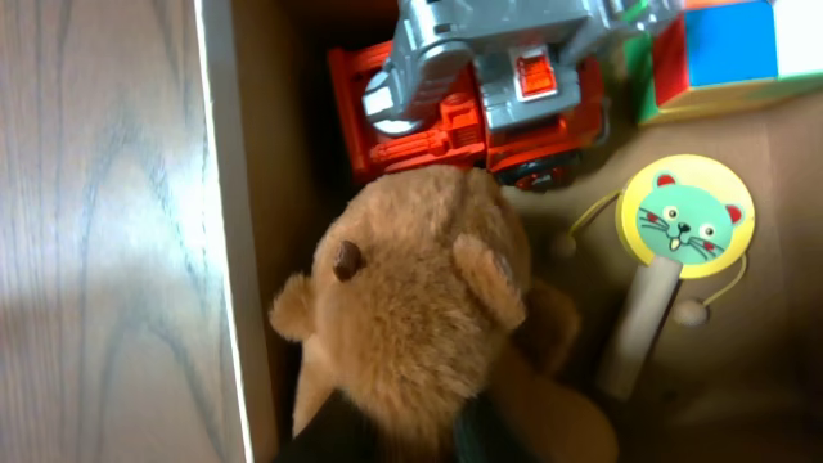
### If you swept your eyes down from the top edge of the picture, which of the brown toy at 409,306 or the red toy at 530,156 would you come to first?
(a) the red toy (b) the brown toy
a

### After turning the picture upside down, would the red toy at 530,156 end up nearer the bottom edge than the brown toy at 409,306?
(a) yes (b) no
a

